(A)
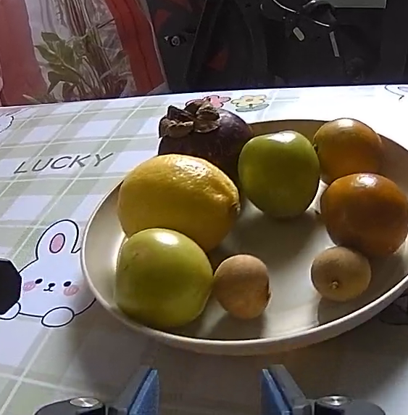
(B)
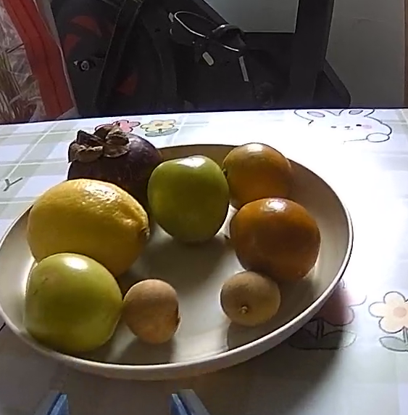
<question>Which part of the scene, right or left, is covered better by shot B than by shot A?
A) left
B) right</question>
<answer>B</answer>
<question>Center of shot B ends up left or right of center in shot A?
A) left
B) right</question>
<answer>B</answer>
